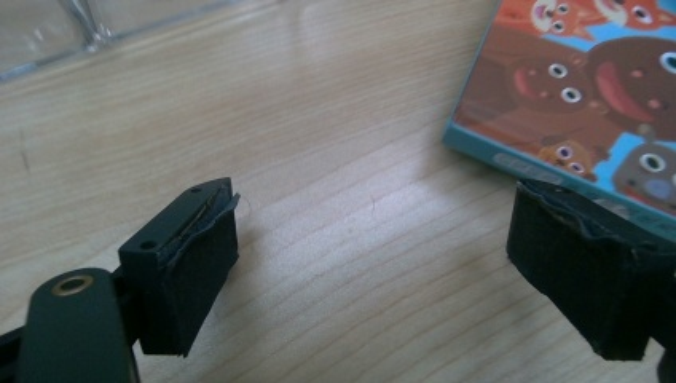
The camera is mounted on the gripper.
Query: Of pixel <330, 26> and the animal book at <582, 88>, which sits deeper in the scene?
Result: Pixel <330, 26>, it's more distant.
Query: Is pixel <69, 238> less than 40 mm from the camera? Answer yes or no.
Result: No
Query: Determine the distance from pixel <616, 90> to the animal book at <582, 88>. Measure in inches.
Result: Approximately 0.4 in.
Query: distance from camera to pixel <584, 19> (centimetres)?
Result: It's roughly 12.1 cm from the lens.
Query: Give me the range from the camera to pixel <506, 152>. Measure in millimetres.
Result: It's 100 mm away.
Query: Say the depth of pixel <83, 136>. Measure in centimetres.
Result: Depth: 11.7 cm.
